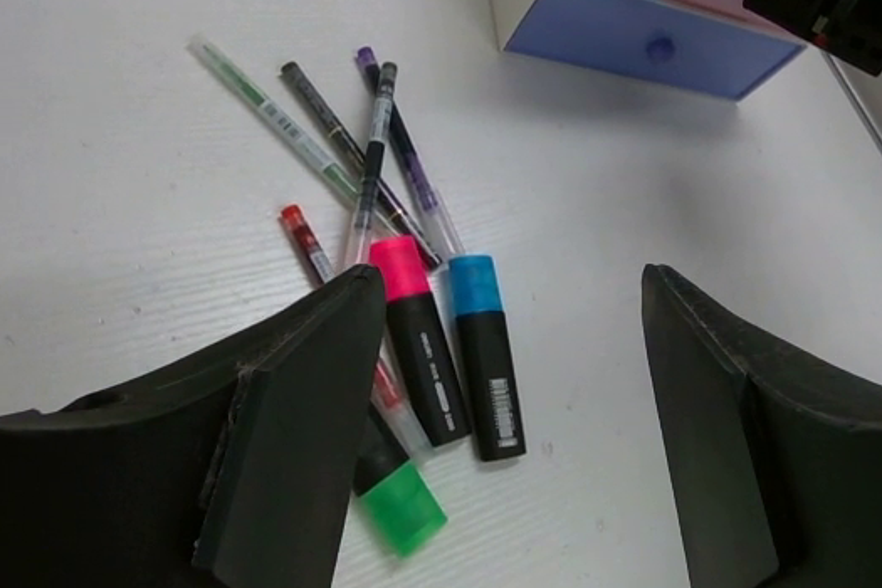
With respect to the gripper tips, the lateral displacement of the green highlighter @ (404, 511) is 5 cm left.
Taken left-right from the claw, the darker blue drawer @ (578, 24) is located 3 cm right.
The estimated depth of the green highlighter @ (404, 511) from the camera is 28 cm.
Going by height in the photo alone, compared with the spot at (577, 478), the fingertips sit higher.
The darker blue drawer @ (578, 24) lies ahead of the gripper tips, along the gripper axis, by 29 cm.
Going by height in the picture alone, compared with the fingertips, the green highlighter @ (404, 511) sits lower.
